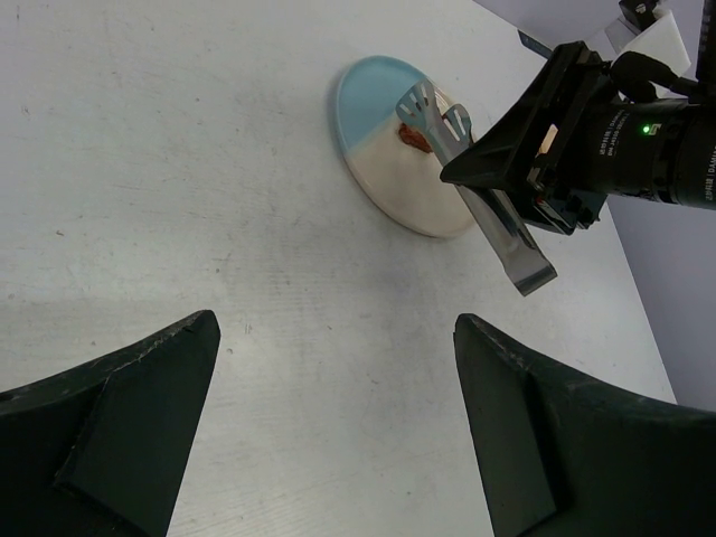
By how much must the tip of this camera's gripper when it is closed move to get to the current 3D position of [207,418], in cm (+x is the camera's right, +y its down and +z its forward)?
(-8.2, 7.3, 12.0)

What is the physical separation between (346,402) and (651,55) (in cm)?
31.6

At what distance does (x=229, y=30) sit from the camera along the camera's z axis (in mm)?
375

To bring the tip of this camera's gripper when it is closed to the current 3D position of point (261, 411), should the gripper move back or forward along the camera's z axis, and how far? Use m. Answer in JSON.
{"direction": "forward", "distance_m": 0.141}

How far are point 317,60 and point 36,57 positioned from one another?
0.235 m

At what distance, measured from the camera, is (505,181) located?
0.939 ft

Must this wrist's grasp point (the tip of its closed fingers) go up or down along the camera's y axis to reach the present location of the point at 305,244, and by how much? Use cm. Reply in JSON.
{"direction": "up", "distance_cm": 3.9}

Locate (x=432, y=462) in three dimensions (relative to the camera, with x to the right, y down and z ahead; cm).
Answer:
(6.7, 15.4, 35.6)

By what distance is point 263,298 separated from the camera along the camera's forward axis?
1.039 ft

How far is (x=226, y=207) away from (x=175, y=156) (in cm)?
5.0

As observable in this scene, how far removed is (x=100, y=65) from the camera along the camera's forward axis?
11.81 inches

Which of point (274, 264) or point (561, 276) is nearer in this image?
point (274, 264)

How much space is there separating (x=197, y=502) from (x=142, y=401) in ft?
0.624

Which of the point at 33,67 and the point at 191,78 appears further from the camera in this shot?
the point at 191,78

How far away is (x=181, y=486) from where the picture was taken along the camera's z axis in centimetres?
25.0

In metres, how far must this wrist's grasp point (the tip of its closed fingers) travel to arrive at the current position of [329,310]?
0.197

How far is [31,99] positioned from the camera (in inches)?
10.55

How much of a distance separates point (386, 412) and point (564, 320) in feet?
1.000

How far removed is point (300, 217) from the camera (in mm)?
357

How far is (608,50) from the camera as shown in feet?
2.521

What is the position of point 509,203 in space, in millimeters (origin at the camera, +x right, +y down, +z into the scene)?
(121, -53, 331)

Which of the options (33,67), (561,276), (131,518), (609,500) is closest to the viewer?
(609,500)

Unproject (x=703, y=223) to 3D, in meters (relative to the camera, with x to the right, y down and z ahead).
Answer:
(0.531, -0.074, 0.653)

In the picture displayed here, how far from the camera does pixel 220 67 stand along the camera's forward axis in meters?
0.359

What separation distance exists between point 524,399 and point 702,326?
0.750 m

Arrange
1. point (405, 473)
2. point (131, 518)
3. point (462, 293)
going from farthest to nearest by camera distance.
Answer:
point (462, 293)
point (405, 473)
point (131, 518)
